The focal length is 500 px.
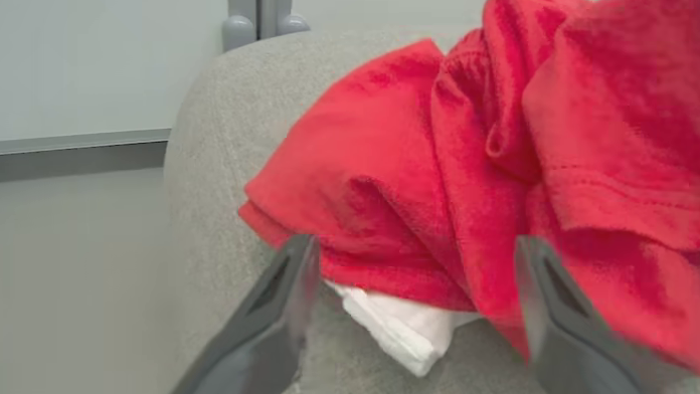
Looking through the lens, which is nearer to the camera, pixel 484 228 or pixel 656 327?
pixel 656 327

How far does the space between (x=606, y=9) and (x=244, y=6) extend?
1.898 ft

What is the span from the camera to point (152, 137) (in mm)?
712

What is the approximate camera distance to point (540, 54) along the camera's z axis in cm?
14.5

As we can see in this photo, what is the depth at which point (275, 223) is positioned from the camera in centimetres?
20.1

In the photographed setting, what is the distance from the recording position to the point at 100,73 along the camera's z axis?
63.9cm

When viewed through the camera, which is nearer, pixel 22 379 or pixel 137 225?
pixel 22 379

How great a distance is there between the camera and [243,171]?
0.296 meters

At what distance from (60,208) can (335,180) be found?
665 mm

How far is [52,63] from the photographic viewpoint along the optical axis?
617 millimetres

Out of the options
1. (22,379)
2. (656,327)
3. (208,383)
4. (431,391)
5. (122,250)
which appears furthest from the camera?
(122,250)

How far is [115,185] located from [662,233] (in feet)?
2.495

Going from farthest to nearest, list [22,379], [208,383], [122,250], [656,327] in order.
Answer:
[122,250] → [22,379] → [656,327] → [208,383]

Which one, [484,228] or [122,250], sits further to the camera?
[122,250]

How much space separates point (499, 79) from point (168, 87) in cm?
60.3

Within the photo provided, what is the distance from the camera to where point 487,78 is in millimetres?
153

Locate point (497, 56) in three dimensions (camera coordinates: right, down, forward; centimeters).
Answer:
(4.4, -4.2, 14.8)

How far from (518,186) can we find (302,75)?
0.239 m

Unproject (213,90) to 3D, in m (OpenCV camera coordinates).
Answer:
(-0.096, -0.075, 0.374)

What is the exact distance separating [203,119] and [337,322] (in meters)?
0.207

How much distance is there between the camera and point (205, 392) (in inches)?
2.74

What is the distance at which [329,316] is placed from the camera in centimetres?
21.1

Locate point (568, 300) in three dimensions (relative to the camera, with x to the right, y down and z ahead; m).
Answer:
(0.039, 0.018, 0.085)
